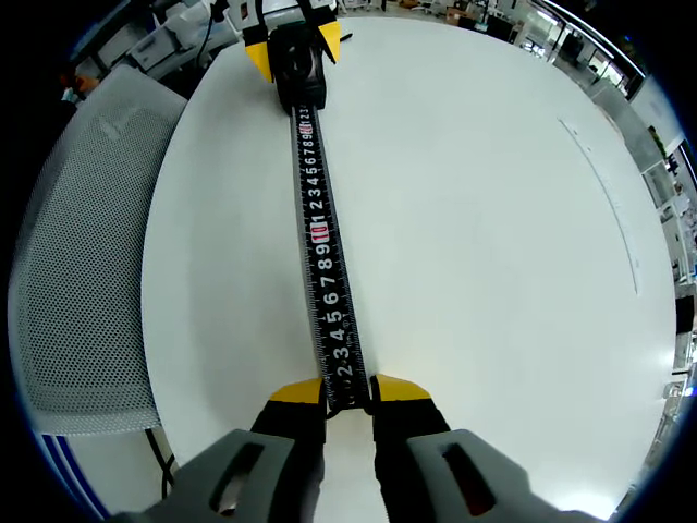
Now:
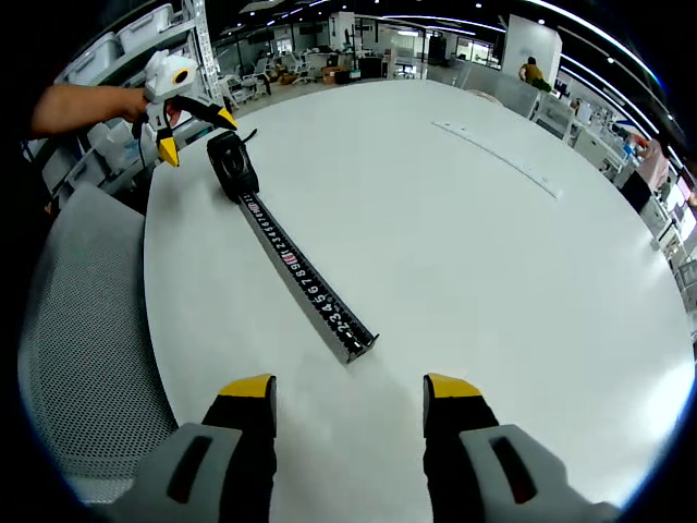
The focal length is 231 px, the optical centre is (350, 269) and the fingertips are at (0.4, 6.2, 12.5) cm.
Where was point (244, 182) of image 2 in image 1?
[307, 91]
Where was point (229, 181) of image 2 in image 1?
[285, 84]
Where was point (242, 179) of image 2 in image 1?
[305, 87]
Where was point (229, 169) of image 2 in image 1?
[288, 70]
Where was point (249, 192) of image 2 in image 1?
[310, 106]
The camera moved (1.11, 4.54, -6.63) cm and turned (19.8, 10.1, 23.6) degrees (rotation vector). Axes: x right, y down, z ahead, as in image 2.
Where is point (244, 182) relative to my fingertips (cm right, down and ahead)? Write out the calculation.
Match in image 1: (307, 91)
Lens distortion: too large to triangulate
Depth by eye ≈ 25.3 cm
Right of the camera ≈ -13.4 cm
Down from the camera ≈ -11.0 cm
Offset = (right, down, depth) - fingertips = (-13.4, -11.0, 25.3) - (0.4, 6.2, 12.5) = (-13.8, -17.2, 12.8) cm
Between the fingers? no
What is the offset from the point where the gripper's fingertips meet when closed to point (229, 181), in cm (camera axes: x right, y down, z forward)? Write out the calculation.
Match in image 1: (285, 84)
Lens distortion: too large to triangulate
Depth by eye ≈ 24.9 cm
Right of the camera ≈ -15.5 cm
Down from the camera ≈ -11.3 cm
Offset = (right, down, depth) - fingertips = (-15.5, -11.3, 24.9) - (0.4, 6.2, 12.5) = (-15.9, -17.5, 12.4) cm
Between the fingers? no
